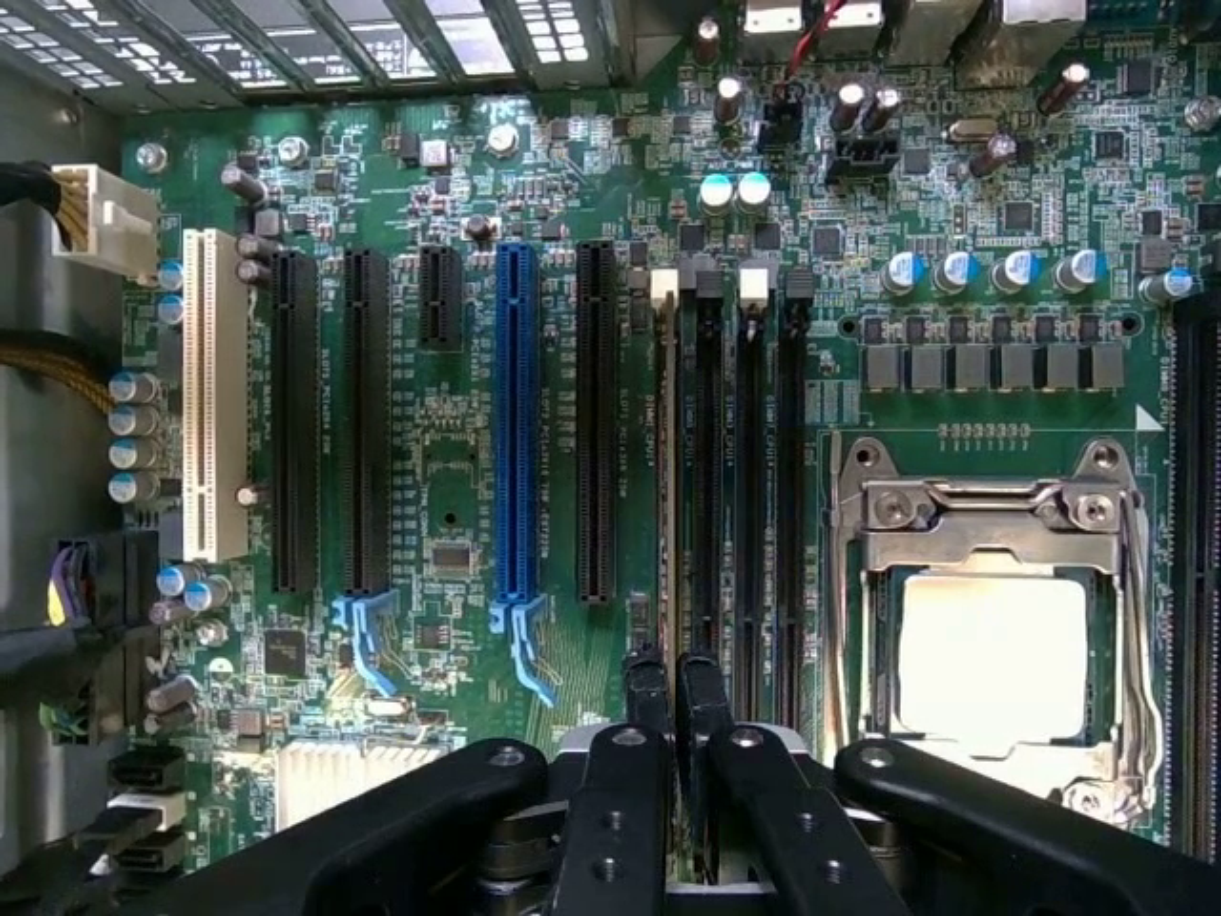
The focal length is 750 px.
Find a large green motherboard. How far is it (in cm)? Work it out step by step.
Pixel: (773, 420)
Edges: (250, 458), (1167, 434)
Apparent size = sqrt((1167 - 250)^2 + (458 - 434)^2) = 917 px
Physical size ≈ 23.5 cm
Depth = focal length * physical size / apparent size = 750 * 23.5 / 917 = 19.2 cm
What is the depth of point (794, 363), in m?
0.187
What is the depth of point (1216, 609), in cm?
17.7
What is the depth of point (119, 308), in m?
0.210
